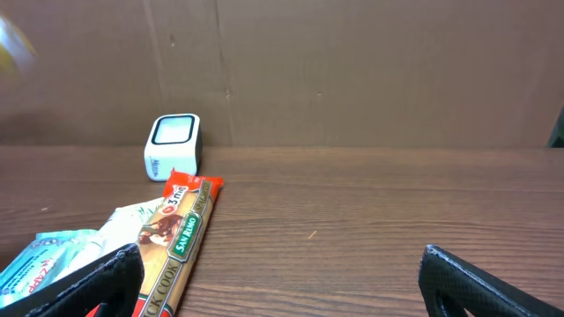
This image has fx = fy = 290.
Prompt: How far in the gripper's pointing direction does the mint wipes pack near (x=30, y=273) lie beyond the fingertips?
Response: 14.2 cm from the fingertips.

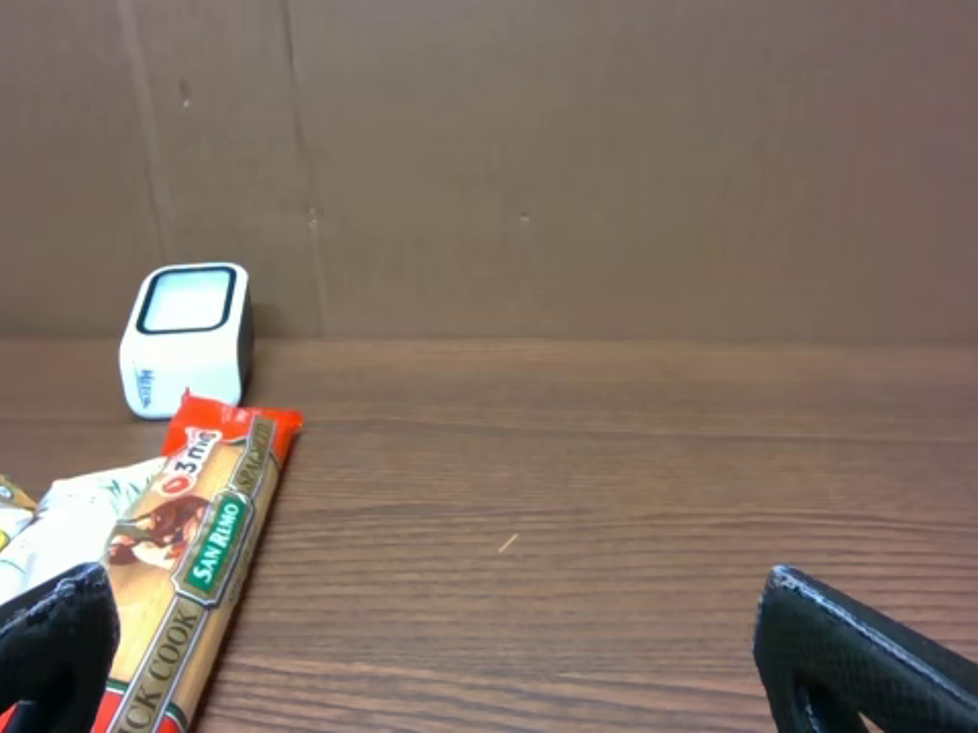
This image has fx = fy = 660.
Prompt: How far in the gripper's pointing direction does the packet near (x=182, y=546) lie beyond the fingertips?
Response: 18.8 cm from the fingertips.

